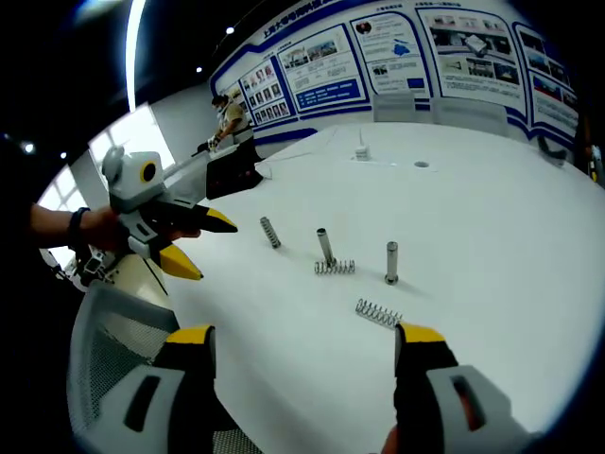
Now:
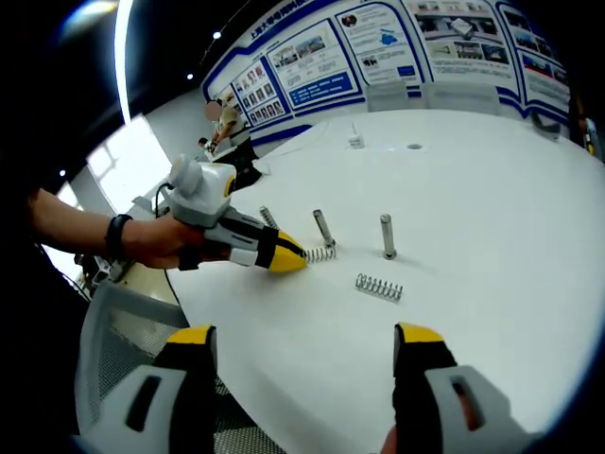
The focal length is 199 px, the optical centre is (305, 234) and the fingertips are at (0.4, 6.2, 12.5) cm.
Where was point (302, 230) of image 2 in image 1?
[302, 245]
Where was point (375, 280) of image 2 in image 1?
[376, 306]
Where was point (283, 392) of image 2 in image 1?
[277, 392]
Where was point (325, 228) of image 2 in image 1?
[328, 248]
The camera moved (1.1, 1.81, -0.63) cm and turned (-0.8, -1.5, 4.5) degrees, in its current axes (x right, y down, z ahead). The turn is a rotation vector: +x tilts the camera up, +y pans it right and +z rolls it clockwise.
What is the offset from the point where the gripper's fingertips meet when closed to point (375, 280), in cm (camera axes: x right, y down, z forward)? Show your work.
Match in image 1: (376, 306)
Lens distortion: too large to triangulate
Depth ≈ 19.8 cm
Right of the camera ≈ 7.4 cm
Down from the camera ≈ 4.9 cm
From the fingertips = (right, down, depth) - fingertips = (7.4, 4.9, 19.8) - (0.4, 6.2, 12.5) = (7.0, -1.3, 7.3) cm
Between the fingers? no
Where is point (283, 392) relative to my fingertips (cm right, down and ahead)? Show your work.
Match in image 1: (277, 392)
Lens distortion: too large to triangulate
Depth ≈ 14.5 cm
Right of the camera ≈ -2.2 cm
Down from the camera ≈ 15.0 cm
From the fingertips = (right, down, depth) - fingertips = (-2.2, 15.0, 14.5) - (0.4, 6.2, 12.5) = (-2.6, 8.8, 2.0) cm
Between the fingers? no
